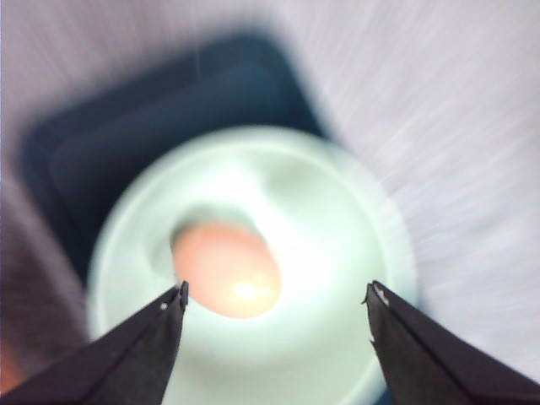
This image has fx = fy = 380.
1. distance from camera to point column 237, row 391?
About 20.7 centimeters
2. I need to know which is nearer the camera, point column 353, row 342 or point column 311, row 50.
Point column 353, row 342
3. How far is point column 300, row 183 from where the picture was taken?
About 20.1 centimeters
